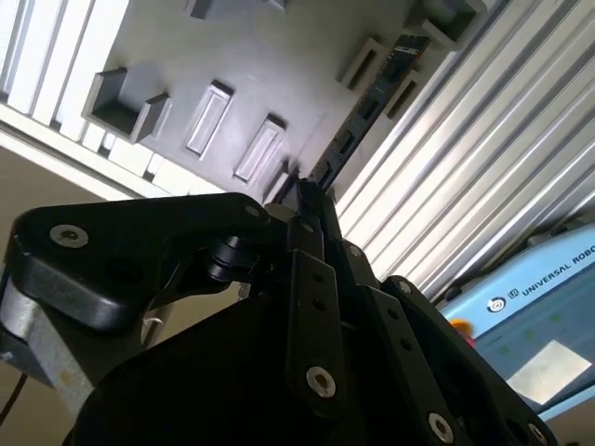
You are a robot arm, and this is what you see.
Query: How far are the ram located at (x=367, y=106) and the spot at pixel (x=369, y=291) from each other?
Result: 0.093 m
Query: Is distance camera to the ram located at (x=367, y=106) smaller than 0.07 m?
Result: nope
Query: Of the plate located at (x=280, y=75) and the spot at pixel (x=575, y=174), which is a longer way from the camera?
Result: the spot at pixel (x=575, y=174)
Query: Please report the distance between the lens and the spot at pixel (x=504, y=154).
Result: 0.307 m
